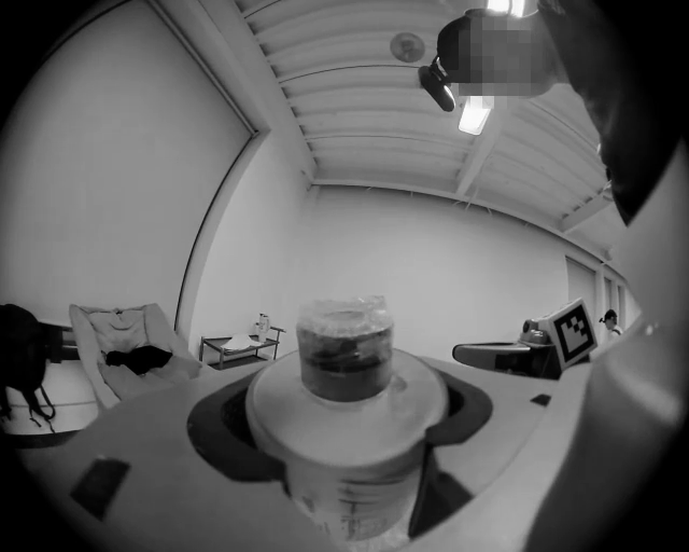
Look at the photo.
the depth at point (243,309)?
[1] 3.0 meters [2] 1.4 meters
[2] 1.4 meters

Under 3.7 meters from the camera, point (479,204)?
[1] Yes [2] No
[1] Yes

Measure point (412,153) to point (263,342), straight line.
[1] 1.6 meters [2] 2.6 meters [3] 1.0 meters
[2] 2.6 meters

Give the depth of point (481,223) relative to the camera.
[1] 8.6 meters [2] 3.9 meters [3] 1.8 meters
[3] 1.8 meters

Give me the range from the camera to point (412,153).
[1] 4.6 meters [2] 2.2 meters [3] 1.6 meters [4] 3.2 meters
[3] 1.6 meters

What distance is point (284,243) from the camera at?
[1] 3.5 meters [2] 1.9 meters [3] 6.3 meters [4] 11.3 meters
[2] 1.9 meters

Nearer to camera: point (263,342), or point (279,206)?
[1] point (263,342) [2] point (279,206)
[1] point (263,342)

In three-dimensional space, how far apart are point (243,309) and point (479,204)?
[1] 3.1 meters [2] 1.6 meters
[1] 3.1 meters

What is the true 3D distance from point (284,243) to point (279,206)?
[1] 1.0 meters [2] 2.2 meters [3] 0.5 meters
[3] 0.5 meters

